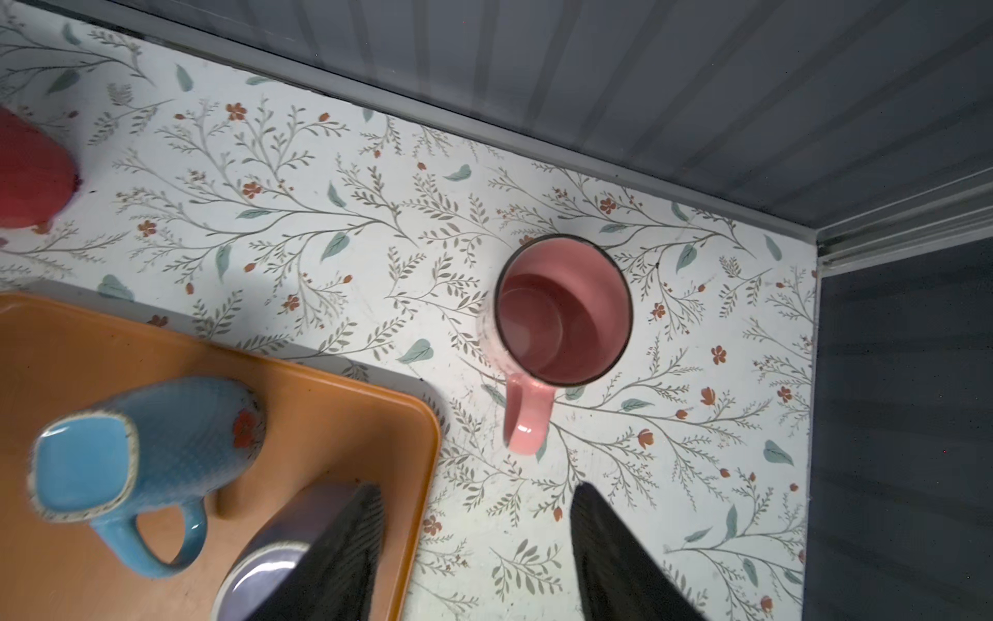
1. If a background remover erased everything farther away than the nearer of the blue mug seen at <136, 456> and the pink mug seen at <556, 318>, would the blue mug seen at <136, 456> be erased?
no
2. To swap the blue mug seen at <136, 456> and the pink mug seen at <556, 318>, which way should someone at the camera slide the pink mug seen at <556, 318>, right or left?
left
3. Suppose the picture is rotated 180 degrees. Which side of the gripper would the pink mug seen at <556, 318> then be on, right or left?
left
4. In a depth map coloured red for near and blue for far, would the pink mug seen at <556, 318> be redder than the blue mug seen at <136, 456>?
no
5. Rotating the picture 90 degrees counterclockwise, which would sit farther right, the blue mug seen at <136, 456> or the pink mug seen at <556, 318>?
the blue mug
